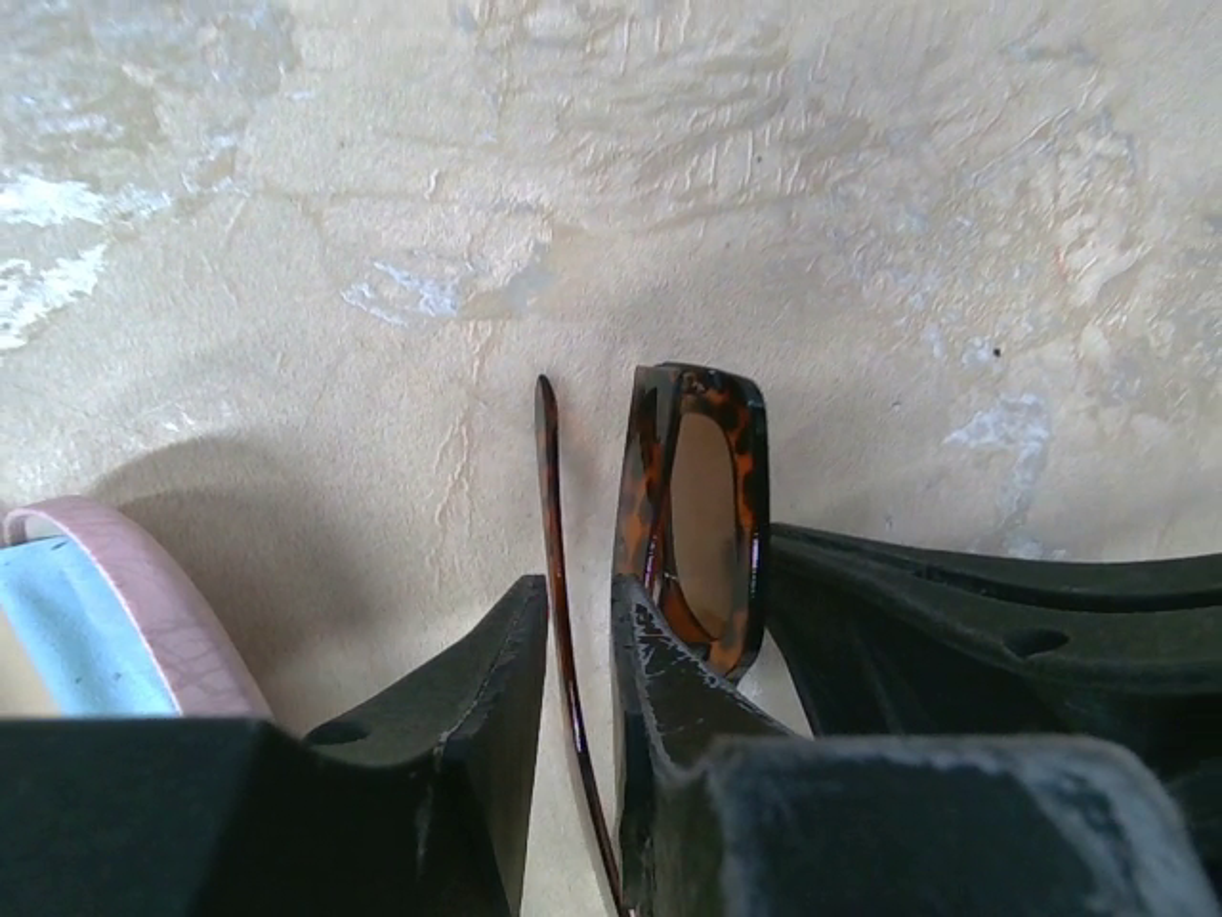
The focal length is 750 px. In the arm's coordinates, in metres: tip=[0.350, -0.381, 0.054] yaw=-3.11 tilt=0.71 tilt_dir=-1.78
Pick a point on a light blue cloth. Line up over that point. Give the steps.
Light blue cloth: pixel (96, 663)
Going straight down, the gripper lands at: (556, 546)
Offset right in the picture ~ -0.097 m
Offset up in the picture ~ -0.017 m
Picture right, in the arm's axes = (cos(yaw), sin(yaw)) = (cos(-3.11), sin(-3.11)) = (-1.000, -0.032)
Picture up, in the arm's axes = (-sin(yaw), cos(yaw)) = (0.032, -1.000)
Move = offset right * picture right + offset up * picture up = -0.097 * (-1.000, -0.032) + (-0.017) * (0.032, -1.000) = (0.096, 0.020) m
New position = tip + move = (0.350, -0.381) + (0.096, 0.020) = (0.446, -0.361) m
Distance to move = sqrt(0.096**2 + 0.020**2) = 0.098 m
Lined up before the move (within 0.02 m)? 0.098 >= 0.02, so no
